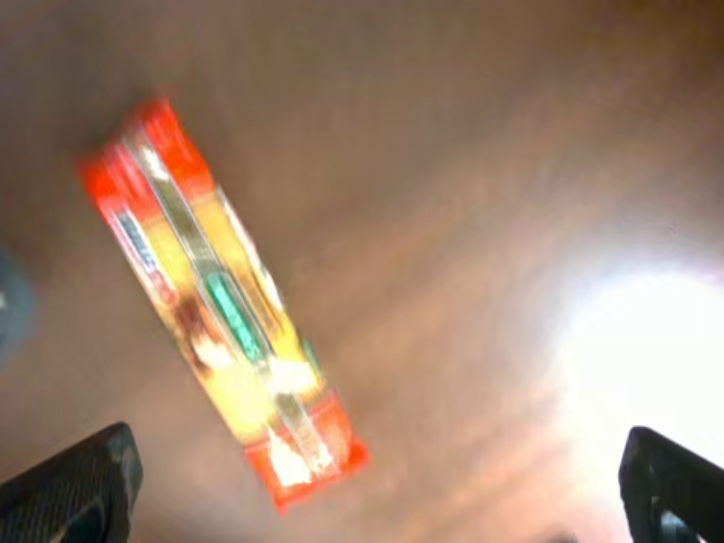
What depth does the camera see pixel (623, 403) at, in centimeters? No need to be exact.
~38 centimeters
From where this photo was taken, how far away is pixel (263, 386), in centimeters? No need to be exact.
~36 centimeters
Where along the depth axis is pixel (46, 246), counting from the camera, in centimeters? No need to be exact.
~39 centimeters
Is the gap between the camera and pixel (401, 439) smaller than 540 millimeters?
Yes
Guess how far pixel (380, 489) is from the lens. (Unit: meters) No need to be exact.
~0.41 meters
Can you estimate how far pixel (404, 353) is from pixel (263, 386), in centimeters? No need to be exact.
~11 centimeters
